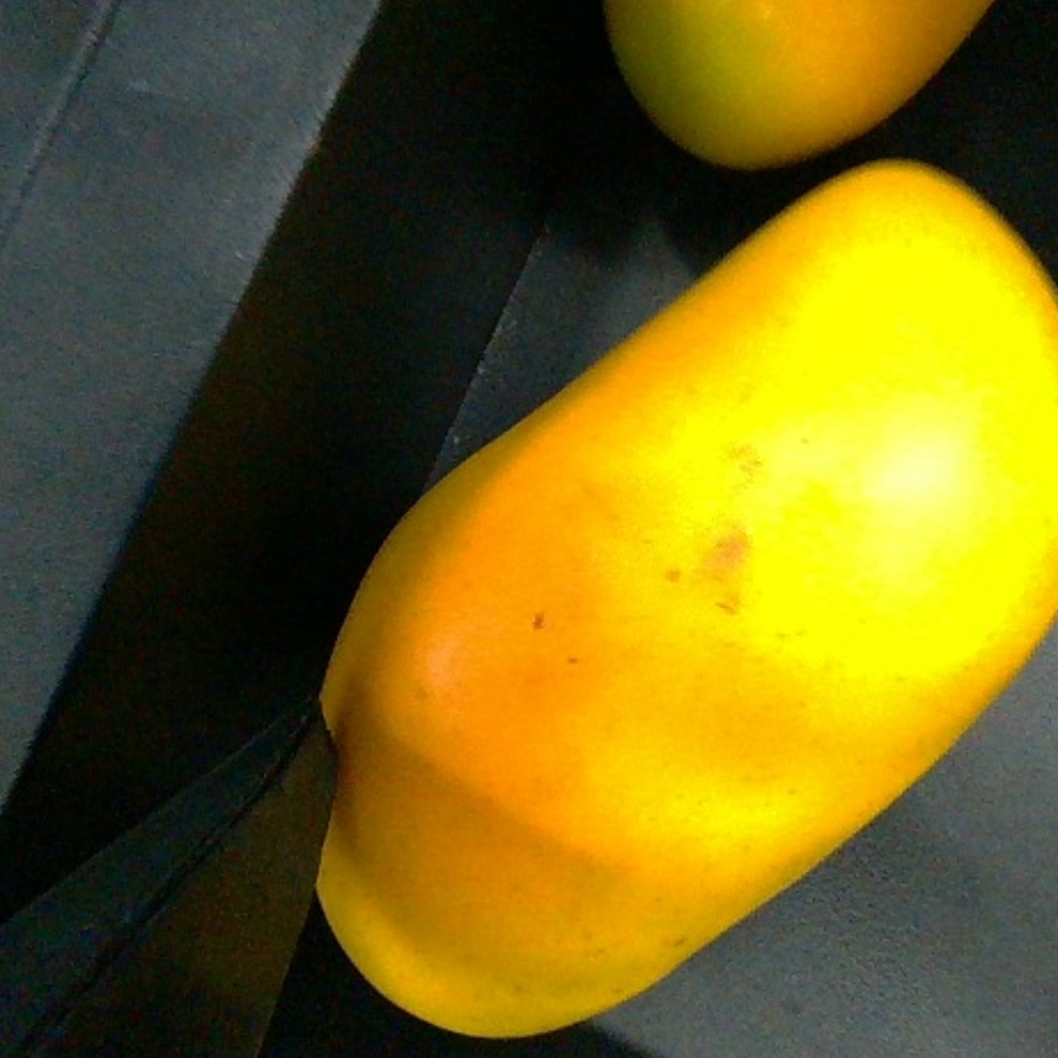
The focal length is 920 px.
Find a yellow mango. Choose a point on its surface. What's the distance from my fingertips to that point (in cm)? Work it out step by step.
Where the fingertips would meet: pixel (692, 723), depth ≈ 10.0 cm
Yellow mango: pixel (673, 634), depth ≈ 8.3 cm
Ahead = object depth − fingertip depth = 8.3 − 10.0 = -1.7 cm
Right of the fingertips ≈ -0.3 cm
Down from the fingertips ≈ -1.2 cm
Distance = √(ahead² + right² + down²) = √((-1.7)² + (-0.3)² + (-1.2)²) = 2.1 cm
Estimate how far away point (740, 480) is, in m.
0.083
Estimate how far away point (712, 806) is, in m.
0.085
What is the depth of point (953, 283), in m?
0.087
